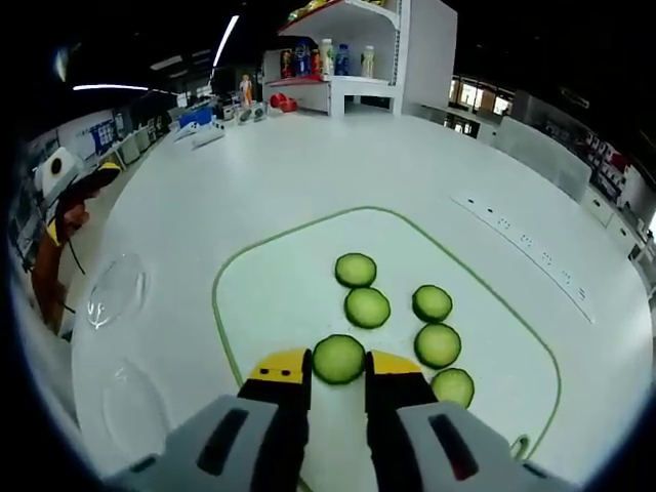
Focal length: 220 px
quick q: pixel column 249, row 356 under 5.5 cm from the cam? Yes or no? no
Check if pixel column 286, row 139 is closer to camera than pixel column 203, row 406. Yes or no? no
Taking pixel column 443, row 273 as the reference, how far behind it is pixel column 287, row 104 in depth? Answer in a sentence. I'd say 56.5 cm.
Depth of pixel column 472, row 353 from the viewer? Tell me briefly. 12.0 cm or so.
What is the distance between pixel column 472, row 353 and pixel column 270, row 326, measured point to point? Tell me briefly. About 14.4 cm, straight-line.
How distant is pixel column 249, row 356 from pixel column 286, row 139? Tell me briefly. About 48.0 cm apart.
Estimate the camera's range to pixel column 270, row 326. Answer in a sentence. That's 13.5 cm.
